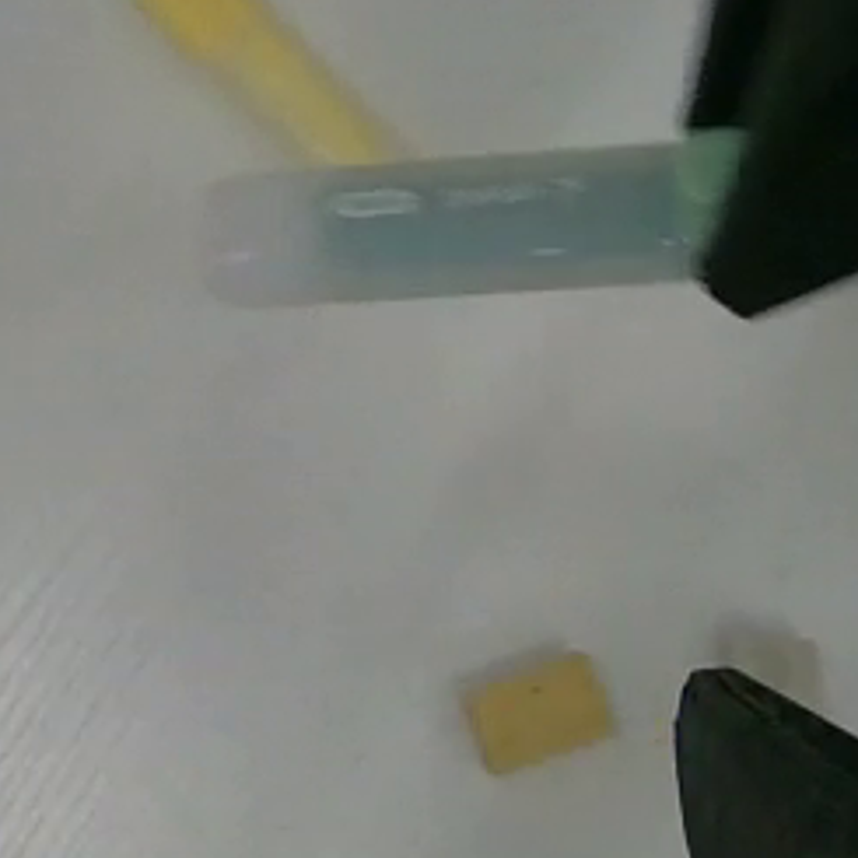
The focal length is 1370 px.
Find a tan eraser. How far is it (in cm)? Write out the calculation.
Location: (541, 709)
Opposite edges: (475, 732), (600, 686)
Apparent size = √((600 - 475)² + (732 - 686)²) = 133 px
Physical size ≈ 3.3 cm
Distance = focal length · physical size / apparent size = 1370 · 3.3 / 133 = 34.0 cm
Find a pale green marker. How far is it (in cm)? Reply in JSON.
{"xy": [611, 215], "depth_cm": 19.9}
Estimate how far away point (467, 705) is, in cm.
34.6
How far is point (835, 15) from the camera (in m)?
0.151
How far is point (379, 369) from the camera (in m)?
0.367
